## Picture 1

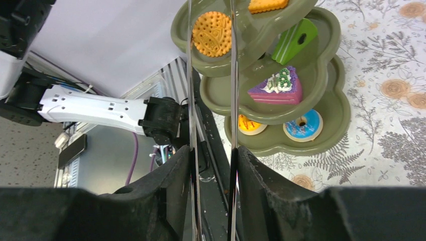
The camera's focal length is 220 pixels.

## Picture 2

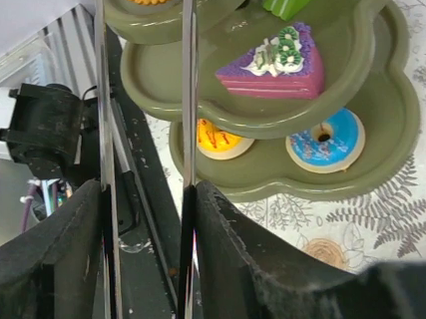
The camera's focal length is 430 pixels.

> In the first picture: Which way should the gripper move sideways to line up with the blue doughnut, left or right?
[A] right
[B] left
[A] right
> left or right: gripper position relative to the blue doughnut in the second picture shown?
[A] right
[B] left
[B] left
